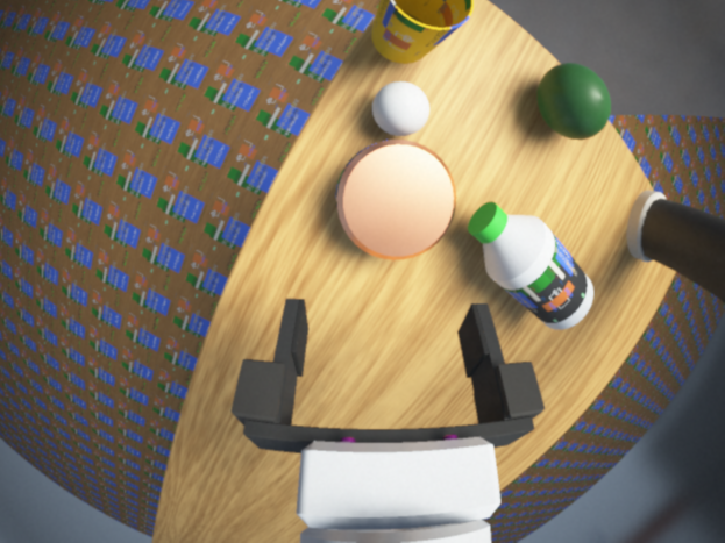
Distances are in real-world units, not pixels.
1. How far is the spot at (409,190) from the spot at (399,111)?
5 cm
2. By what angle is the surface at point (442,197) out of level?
0 degrees
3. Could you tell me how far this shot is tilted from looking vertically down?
21 degrees
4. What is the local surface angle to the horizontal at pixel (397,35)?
89 degrees
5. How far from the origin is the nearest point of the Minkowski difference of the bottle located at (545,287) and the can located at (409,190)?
2 cm
